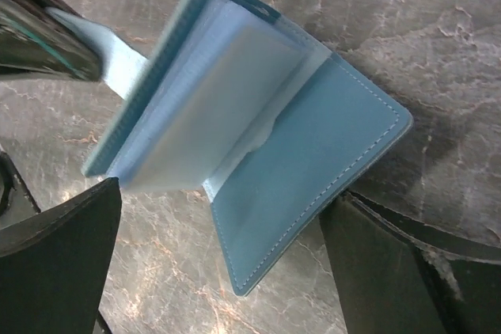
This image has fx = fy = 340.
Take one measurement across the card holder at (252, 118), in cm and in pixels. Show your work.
Real size ≈ 8.3 cm
Edge pixels: (147, 64), (325, 204)
Apparent size = √((325 - 147)² + (204 - 64)²) = 226 px
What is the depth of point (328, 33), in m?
0.163
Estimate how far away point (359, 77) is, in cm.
12.4
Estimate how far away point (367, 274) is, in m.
0.098
